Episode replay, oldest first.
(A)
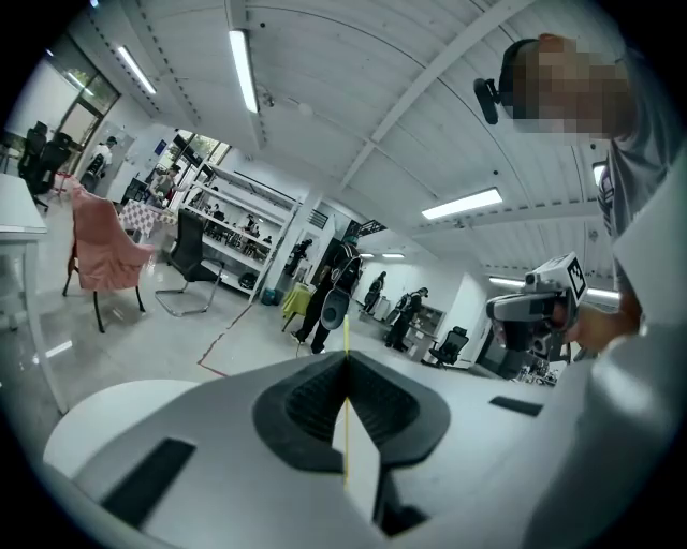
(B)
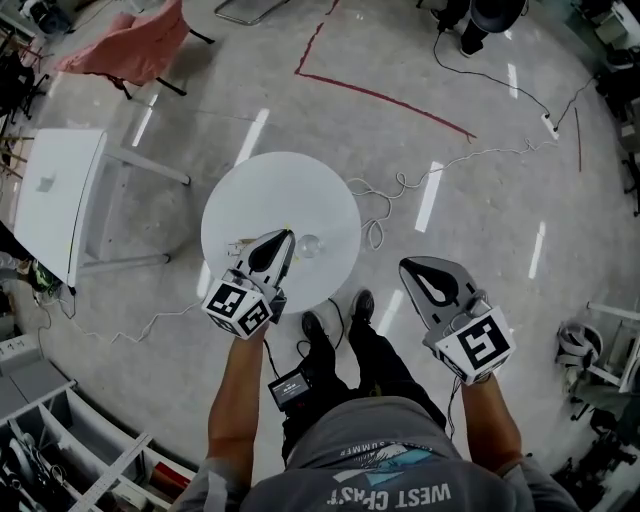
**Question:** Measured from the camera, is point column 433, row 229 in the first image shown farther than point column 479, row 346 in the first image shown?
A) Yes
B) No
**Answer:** B)

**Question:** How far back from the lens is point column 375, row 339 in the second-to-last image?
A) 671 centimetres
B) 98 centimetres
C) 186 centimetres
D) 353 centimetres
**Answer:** D)

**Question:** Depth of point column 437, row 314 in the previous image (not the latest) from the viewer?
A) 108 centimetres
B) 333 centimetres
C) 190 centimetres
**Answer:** B)

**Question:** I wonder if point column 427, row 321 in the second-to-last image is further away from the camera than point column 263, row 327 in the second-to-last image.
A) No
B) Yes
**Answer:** B)

